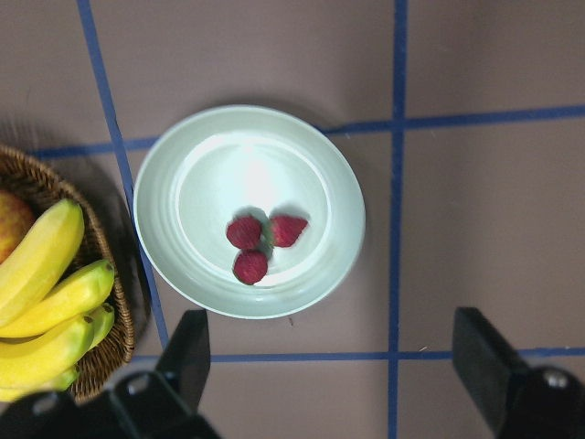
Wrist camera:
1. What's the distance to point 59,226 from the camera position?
I'd say 33.7 cm.
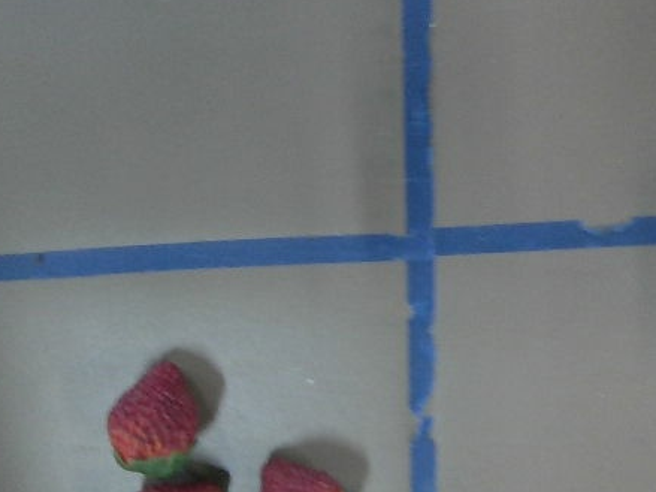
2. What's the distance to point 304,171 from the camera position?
I'd say 24.2 cm.
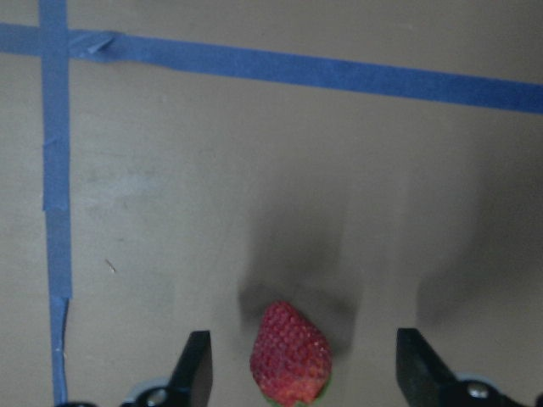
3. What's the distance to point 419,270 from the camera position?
I'd say 15.8 cm.
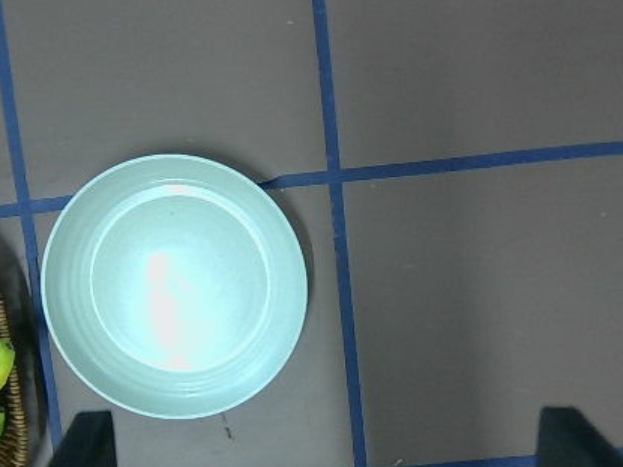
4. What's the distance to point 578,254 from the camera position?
I'd say 54.5 cm.
